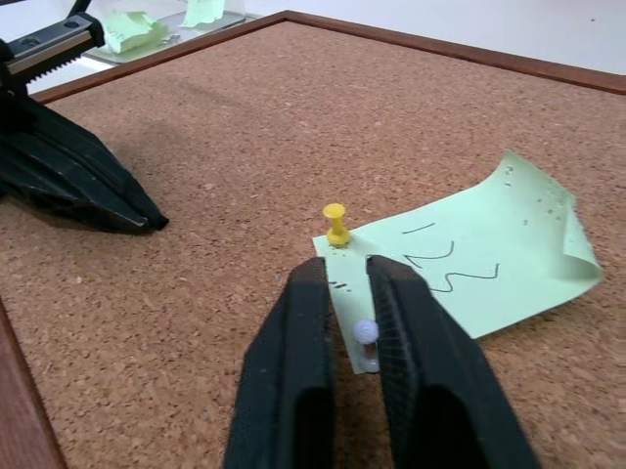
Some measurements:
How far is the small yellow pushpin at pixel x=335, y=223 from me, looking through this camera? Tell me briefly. The small yellow pushpin at pixel x=335, y=223 has a depth from the camera of 0.119 metres.
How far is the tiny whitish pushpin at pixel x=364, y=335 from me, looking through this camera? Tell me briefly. The tiny whitish pushpin at pixel x=364, y=335 has a depth from the camera of 0.088 metres.
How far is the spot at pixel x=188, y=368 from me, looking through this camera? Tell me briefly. The spot at pixel x=188, y=368 has a depth from the camera of 0.098 metres.
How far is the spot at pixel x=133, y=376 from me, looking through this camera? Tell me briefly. The spot at pixel x=133, y=376 has a depth from the camera of 0.097 metres.
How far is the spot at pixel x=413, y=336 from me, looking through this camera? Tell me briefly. The spot at pixel x=413, y=336 has a depth from the camera of 0.067 metres.
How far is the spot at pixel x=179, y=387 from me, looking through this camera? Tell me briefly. The spot at pixel x=179, y=387 has a depth from the camera of 0.094 metres.
